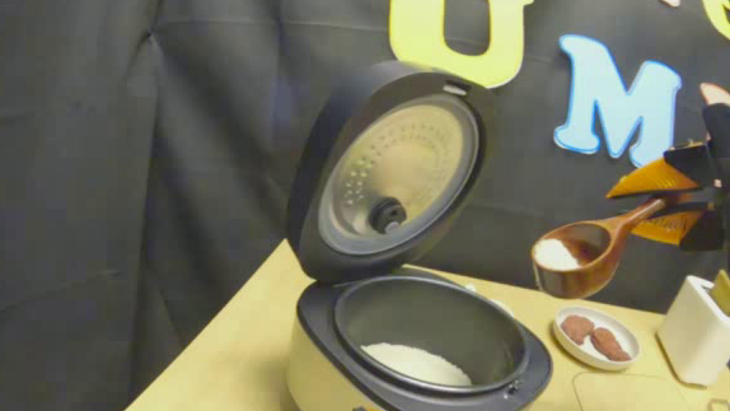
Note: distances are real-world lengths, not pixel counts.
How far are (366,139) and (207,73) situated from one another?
0.70 metres

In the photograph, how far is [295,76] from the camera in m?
0.90

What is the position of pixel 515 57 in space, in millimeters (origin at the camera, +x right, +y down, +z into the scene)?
(376, -390, 861)

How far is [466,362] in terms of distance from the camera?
1.617 feet

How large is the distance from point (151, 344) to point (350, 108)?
3.453 ft

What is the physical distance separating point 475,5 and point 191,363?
1002 millimetres

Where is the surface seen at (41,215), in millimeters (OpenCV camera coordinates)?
(-613, 9, 600)

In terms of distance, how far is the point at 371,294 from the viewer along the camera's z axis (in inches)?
18.76

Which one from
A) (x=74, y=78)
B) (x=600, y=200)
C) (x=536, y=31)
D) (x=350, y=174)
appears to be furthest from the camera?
(x=600, y=200)

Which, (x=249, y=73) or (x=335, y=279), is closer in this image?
(x=335, y=279)

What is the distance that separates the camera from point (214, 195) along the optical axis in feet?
3.22

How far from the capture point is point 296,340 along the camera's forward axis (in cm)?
41.7

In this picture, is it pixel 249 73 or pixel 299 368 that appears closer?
pixel 299 368

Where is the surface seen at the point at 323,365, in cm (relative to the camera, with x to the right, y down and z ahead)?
(-3.4, 17.4, 36.4)

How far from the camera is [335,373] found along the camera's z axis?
35.0 centimetres

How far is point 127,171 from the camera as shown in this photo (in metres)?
0.82

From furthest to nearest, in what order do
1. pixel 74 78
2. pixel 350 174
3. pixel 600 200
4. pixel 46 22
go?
pixel 600 200 → pixel 74 78 → pixel 46 22 → pixel 350 174

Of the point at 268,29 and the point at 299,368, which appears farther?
the point at 268,29

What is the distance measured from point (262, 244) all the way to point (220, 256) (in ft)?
0.42

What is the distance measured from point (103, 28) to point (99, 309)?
29.40 inches

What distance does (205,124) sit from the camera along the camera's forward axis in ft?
3.05

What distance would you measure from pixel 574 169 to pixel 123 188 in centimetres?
108.3

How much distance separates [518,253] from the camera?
979 millimetres
